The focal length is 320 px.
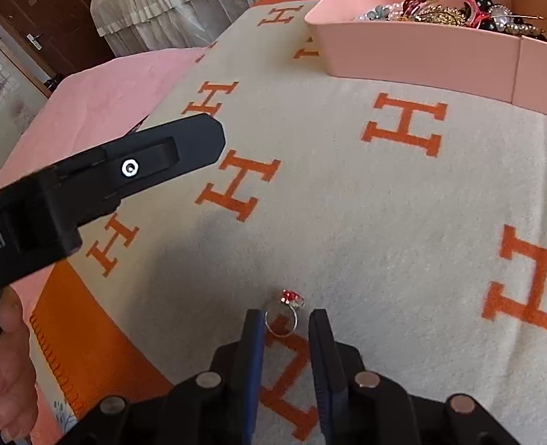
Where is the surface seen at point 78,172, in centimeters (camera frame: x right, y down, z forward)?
(-5.5, -1.5, 7.6)

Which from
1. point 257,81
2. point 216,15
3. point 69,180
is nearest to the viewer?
point 69,180

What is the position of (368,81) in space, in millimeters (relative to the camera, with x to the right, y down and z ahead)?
(64, -97, 195)

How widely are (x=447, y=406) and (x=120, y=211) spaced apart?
25.0 cm

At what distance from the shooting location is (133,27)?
146.0 cm

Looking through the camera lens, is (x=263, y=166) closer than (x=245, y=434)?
No

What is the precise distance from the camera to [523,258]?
106mm

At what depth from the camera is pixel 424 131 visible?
15.7 cm

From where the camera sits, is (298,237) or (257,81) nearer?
(298,237)

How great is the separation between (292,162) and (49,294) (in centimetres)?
24.5

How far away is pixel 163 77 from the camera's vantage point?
666 mm

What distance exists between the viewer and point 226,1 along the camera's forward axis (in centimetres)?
105.8

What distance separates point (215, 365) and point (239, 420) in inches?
0.93

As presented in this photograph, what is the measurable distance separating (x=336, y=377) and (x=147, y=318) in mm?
133

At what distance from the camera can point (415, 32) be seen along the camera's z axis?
0.142 m

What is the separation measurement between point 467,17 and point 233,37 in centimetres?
25.7

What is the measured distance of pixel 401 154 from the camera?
15.7cm

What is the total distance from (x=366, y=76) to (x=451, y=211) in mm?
116

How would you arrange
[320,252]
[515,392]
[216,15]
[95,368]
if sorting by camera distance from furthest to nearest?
1. [216,15]
2. [95,368]
3. [320,252]
4. [515,392]

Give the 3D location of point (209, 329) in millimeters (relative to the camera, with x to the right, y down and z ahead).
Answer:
(-33, 54, 153)

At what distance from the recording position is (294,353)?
130 millimetres

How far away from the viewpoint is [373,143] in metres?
0.168
